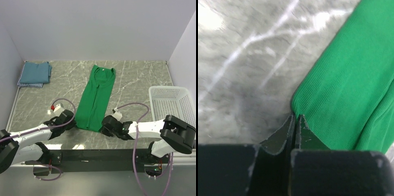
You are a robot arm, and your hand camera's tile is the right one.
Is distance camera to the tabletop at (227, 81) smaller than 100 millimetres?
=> no
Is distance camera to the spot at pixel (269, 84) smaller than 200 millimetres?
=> yes
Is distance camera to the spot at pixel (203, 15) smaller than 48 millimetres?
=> no
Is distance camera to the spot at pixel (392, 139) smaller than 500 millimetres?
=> yes
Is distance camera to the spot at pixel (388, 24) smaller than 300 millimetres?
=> yes
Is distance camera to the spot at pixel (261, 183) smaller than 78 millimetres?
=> yes
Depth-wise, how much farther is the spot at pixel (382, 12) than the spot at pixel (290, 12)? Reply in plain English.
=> I'd say 39 millimetres.
